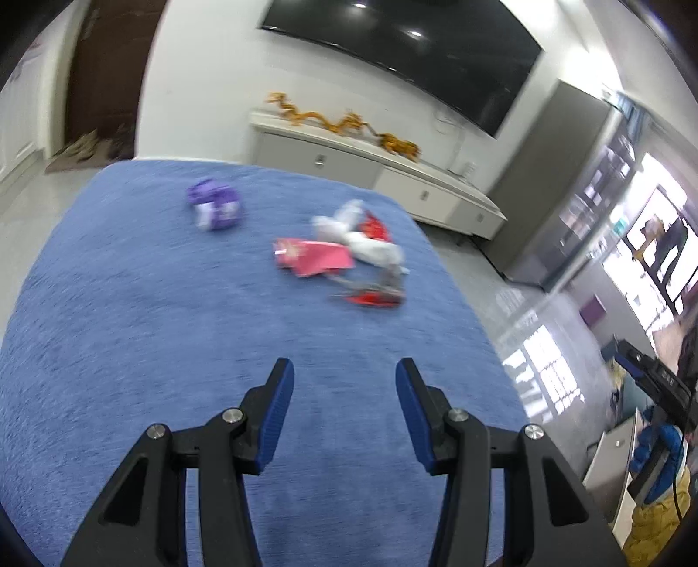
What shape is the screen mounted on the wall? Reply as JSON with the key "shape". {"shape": "rectangular"}
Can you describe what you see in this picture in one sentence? Two dark gripper jaws reach over a blue cloth-covered surface with crumpled wrappers on it, in a bright room with a wall-mounted screen, a low cabinet and another gripper held by a gloved hand at the right.
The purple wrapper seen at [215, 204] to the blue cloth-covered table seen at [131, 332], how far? It's about 6.6 inches.
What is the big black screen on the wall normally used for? It is normally used for watching shows and videos.
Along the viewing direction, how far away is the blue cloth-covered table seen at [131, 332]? Around 6.6 inches.
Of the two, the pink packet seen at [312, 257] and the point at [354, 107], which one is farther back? The point at [354, 107] is further away.
